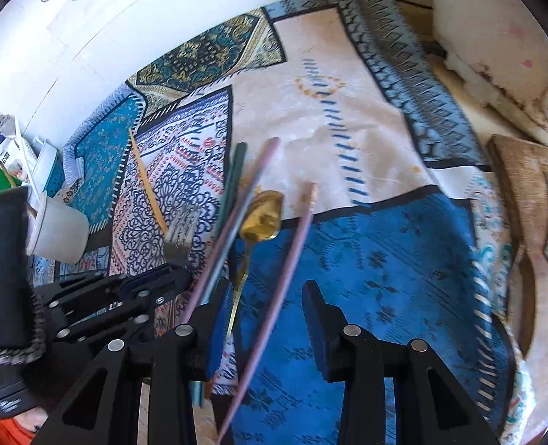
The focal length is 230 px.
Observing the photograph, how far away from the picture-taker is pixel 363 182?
0.163m

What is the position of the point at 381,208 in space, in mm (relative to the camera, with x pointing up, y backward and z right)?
(11, -153, 78)

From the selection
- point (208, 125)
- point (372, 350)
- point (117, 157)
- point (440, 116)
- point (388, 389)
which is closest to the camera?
point (372, 350)

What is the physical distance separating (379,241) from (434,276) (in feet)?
0.160

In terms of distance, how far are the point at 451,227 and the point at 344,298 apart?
8.9 cm

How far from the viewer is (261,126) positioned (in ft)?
0.688

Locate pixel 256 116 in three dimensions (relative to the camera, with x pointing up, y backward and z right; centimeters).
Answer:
(10.9, -21.7, -1.7)

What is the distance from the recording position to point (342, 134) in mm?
180

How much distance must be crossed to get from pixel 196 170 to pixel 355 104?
0.166m

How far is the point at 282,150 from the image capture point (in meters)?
0.193

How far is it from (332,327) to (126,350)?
3.13 inches

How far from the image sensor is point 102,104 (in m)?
0.291

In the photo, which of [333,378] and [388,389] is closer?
[333,378]

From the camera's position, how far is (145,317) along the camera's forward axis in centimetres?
10.0

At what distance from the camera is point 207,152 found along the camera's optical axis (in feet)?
0.725

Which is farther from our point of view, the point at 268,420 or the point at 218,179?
the point at 218,179

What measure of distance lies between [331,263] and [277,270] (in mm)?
39

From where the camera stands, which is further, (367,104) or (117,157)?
(117,157)

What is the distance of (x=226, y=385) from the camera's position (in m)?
0.142

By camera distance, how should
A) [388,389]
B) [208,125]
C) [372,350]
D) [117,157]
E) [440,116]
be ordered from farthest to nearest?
1. [117,157]
2. [208,125]
3. [440,116]
4. [388,389]
5. [372,350]

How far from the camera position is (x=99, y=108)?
29.3cm

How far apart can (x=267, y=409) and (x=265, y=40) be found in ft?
1.340

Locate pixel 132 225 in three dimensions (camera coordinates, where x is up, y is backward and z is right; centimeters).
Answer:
(-0.2, -22.5, -16.1)
